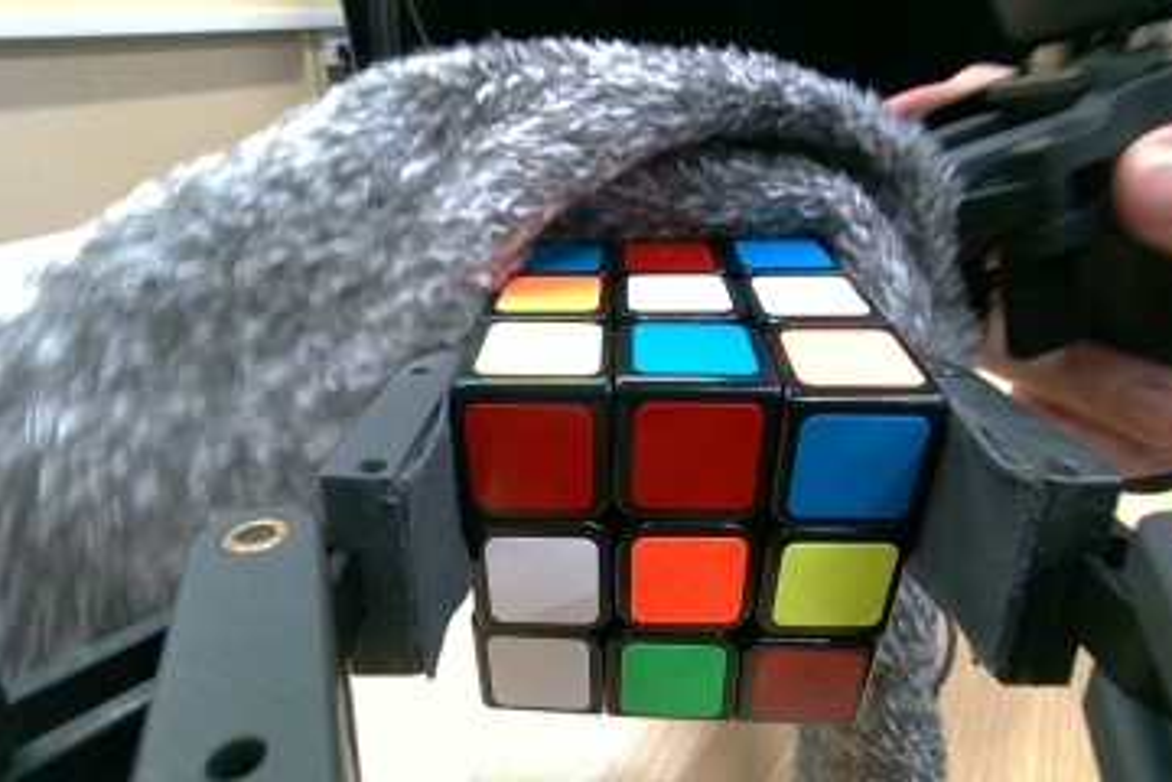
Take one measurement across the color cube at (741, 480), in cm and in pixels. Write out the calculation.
Physical span ≈ 5.5 cm
Edges: (460, 480), (929, 480)
Span in the image = 929 - 460 = 469 px
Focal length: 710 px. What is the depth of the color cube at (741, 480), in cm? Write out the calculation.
Depth = focal length * physical span / span in the image = 710 * 5.5 / 469 = 8.3 cm
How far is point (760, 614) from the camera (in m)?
0.094
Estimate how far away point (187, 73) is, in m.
1.469
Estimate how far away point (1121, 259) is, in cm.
15.3
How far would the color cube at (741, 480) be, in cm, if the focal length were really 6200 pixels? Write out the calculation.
Depth = focal length * physical span / span in the image = 6200 * 5.5 / 469 = 72.7 cm
